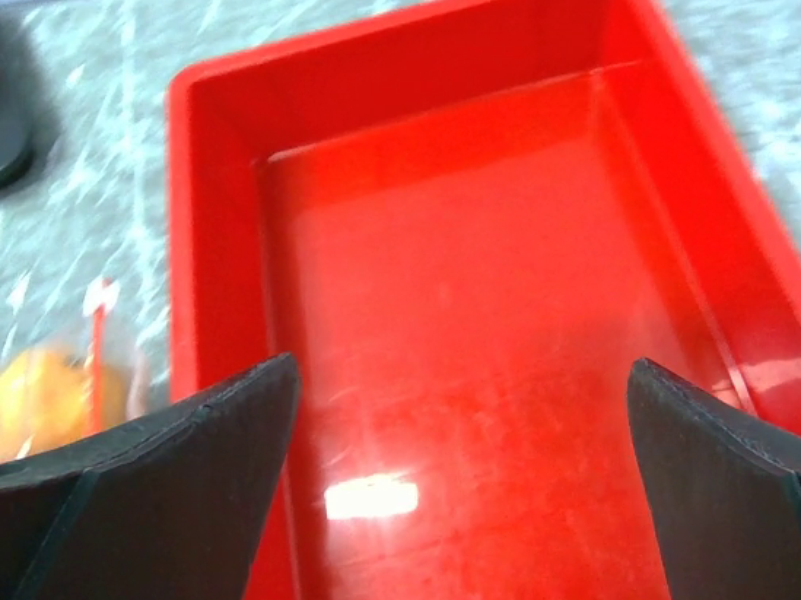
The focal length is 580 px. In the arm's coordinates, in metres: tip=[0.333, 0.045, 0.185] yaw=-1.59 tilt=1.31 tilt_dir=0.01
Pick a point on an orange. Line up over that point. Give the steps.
Orange: pixel (44, 393)
Where the gripper would land: (510, 469)
Gap right in the image ~ -0.207 m
Gap up in the image ~ 0.023 m
Image right, in the arm's axes = (cos(yaw), sin(yaw)) = (cos(-1.59), sin(-1.59)) = (-0.019, -1.000)
Image up, in the arm's axes = (-sin(yaw), cos(yaw)) = (1.000, -0.019)
Move = gap right * image right + gap up * image up = -0.207 * (-0.019, -1.000) + 0.023 * (1.000, -0.019) = (0.027, 0.207) m
Goal = tip + move = (0.333, 0.045) + (0.027, 0.207) = (0.360, 0.252) m
Distance to move = sqrt(0.027**2 + 0.207**2) = 0.209 m
Lined up to begin with (within 0.02 m)? 0.209 >= 0.02, so no
